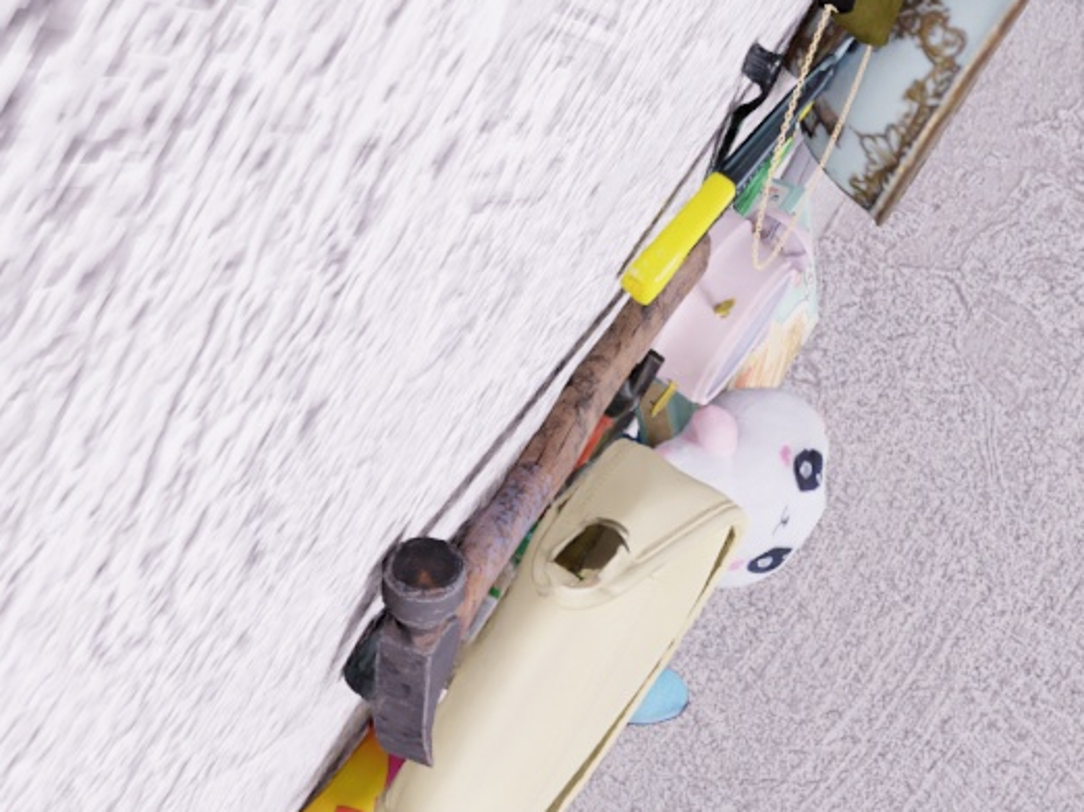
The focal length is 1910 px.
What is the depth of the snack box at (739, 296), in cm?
132.0
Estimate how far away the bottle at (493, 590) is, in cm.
112.1
